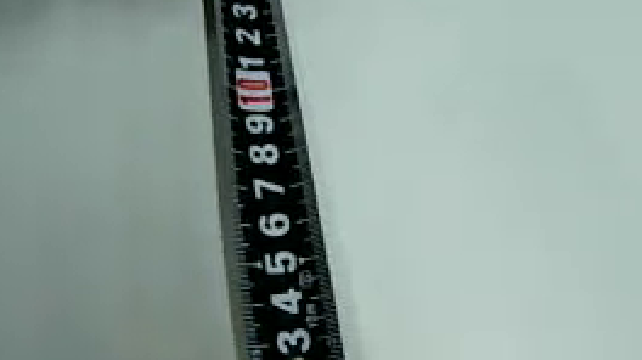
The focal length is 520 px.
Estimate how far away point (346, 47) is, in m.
0.155
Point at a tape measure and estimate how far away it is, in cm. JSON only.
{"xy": [285, 302], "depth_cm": 11.6}
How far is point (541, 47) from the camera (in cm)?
15.5
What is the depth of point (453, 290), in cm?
13.3
